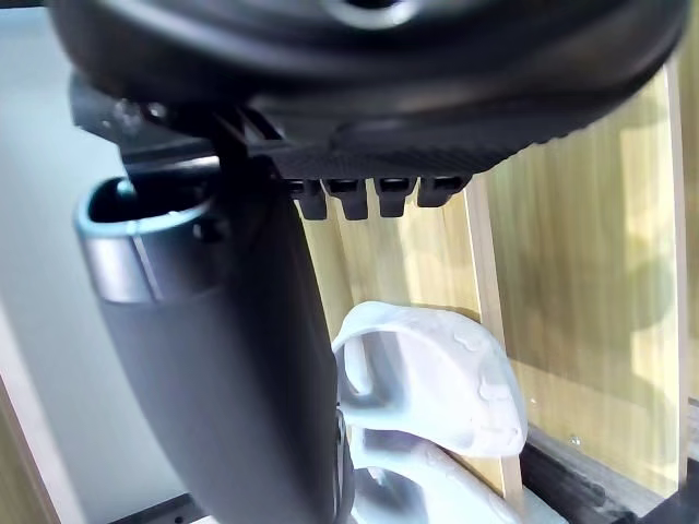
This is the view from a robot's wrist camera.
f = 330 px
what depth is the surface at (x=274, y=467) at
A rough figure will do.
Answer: roughly 6 centimetres
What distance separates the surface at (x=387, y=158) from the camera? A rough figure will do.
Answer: roughly 6 centimetres
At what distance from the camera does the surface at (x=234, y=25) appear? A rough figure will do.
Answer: roughly 4 centimetres
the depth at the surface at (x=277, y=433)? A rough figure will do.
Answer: roughly 6 centimetres
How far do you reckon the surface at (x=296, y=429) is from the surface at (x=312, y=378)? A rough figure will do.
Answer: roughly 1 centimetre
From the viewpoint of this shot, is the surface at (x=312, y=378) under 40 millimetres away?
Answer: no
